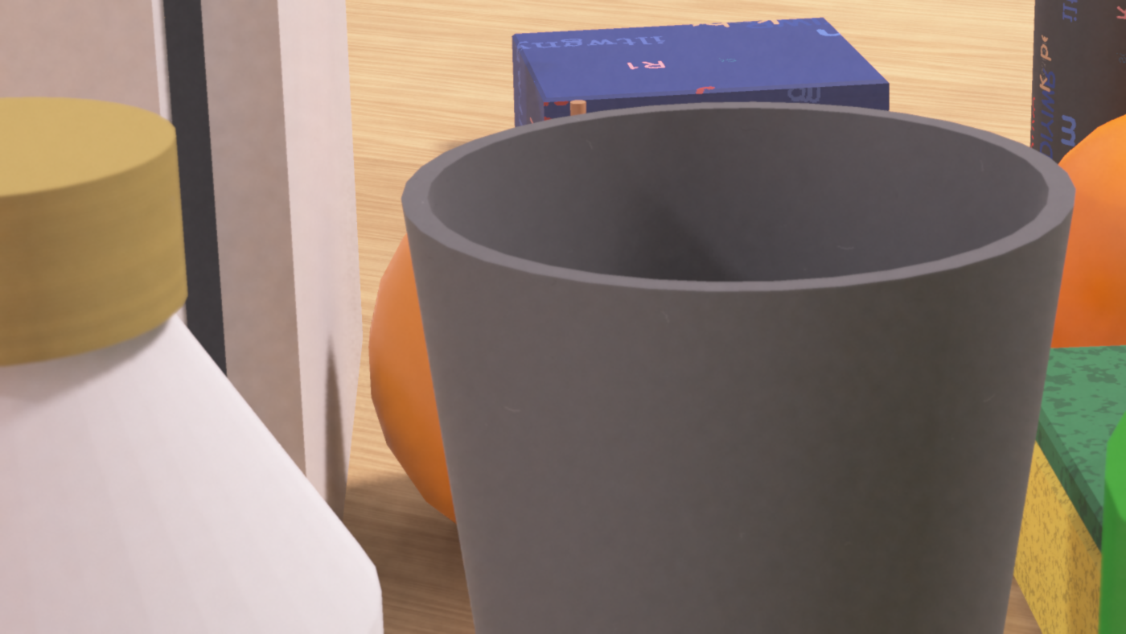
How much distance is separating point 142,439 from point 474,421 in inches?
3.81

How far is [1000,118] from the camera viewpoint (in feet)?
2.325

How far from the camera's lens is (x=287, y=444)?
38.2 cm

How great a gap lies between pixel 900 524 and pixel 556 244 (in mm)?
70

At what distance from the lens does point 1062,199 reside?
30.1 cm

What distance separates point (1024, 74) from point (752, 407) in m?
0.492

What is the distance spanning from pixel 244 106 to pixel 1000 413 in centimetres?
12.3

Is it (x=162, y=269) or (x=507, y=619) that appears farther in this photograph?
(x=507, y=619)

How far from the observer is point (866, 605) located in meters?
0.292

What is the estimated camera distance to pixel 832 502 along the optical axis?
28.5 centimetres

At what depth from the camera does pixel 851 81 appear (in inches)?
24.89

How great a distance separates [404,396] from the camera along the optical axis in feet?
1.396

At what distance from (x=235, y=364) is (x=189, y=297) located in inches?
0.94

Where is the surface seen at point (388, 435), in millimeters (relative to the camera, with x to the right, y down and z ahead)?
(-28, 19, 437)

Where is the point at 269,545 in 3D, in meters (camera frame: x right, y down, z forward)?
(-0.023, 0.018, 0.209)

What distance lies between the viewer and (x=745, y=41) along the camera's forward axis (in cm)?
67.4

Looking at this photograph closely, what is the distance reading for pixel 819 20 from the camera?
0.694 metres

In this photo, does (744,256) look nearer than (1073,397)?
Yes

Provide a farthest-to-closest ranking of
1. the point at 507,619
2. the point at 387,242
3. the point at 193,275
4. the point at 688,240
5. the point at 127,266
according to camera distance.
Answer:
the point at 387,242
the point at 193,275
the point at 688,240
the point at 507,619
the point at 127,266

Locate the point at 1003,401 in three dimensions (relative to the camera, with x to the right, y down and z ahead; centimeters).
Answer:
(4.8, 0.9, 29.3)

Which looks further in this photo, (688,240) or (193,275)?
(193,275)

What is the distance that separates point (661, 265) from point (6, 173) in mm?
156

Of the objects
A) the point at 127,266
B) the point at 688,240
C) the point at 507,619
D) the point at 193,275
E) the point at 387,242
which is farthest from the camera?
the point at 387,242
